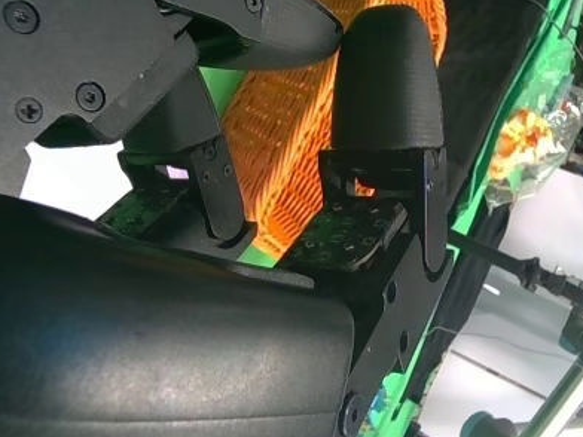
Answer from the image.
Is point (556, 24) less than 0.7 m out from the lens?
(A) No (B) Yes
(A) No
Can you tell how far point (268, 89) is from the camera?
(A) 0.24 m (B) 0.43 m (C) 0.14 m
(B) 0.43 m
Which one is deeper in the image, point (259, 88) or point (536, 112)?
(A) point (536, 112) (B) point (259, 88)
(A) point (536, 112)
